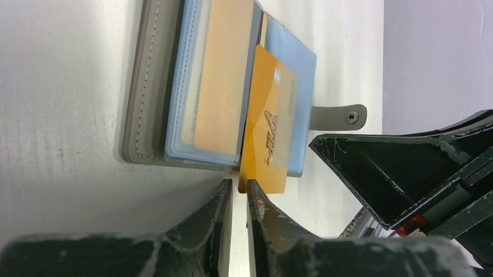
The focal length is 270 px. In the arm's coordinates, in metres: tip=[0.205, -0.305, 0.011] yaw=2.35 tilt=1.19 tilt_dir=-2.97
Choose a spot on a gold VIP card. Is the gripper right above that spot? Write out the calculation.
Gold VIP card: pixel (273, 84)
Spot straight below the gripper: (226, 183)
Gap right in the image ≈ 0.030 m
Gap up in the image ≈ 0.060 m
Image right, in the arm's axes = (cos(yaw), sin(yaw)) = (cos(2.35), sin(2.35)) = (-0.703, 0.711)
Image up, in the arm's axes = (-sin(yaw), cos(yaw)) = (-0.711, -0.703)
Move = gap right × image right + gap up × image up = 0.030 × (-0.703, 0.711) + 0.060 × (-0.711, -0.703) = (-0.064, -0.021) m
New position = tip + move = (0.205, -0.305) + (-0.064, -0.021) = (0.141, -0.326) m
Length of the move = √((-0.064)² + (-0.021)²) = 0.067 m
Lined up (within 0.02 m)? 0.067 ≥ 0.02, so no
